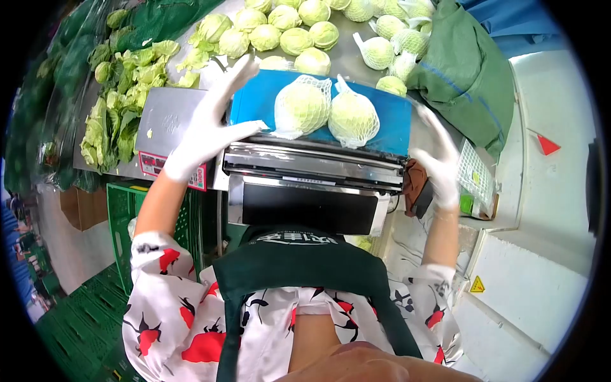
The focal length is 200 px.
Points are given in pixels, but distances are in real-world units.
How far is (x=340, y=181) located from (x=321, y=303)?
1.254 feet

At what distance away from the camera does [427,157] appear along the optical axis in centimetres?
25.3

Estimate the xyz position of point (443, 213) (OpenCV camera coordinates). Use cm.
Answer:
(26.3, 4.4, 29.2)

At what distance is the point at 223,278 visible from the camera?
21.8cm

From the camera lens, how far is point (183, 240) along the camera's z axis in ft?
2.33

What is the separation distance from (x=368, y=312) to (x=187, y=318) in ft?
0.69

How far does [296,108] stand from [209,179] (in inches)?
16.20

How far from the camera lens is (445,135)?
242 mm

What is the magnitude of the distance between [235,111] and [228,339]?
1.505 ft

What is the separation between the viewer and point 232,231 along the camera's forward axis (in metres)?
1.36

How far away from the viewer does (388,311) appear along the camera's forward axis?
20.0 centimetres

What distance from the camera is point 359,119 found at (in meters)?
0.36

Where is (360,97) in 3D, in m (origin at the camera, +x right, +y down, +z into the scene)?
(0.123, -0.193, 0.368)

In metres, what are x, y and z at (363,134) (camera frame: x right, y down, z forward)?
(0.128, -0.114, 0.382)

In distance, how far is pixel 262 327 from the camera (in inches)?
6.41

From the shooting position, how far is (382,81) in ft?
1.79
